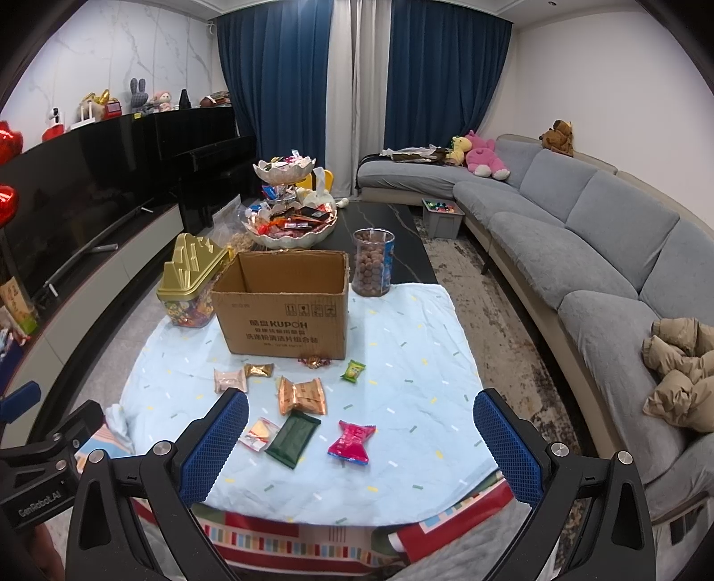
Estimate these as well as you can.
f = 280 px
- shallower of the spot at pixel (421, 140) and the spot at pixel (379, 305): spot at pixel (379, 305)
- measured depth of the spot at pixel (347, 486) (cm): 32.3
- distance from the spot at pixel (421, 140) to the spot at pixel (183, 199) (cm): 227.7
- depth of the spot at pixel (131, 324) (cm): 112.6
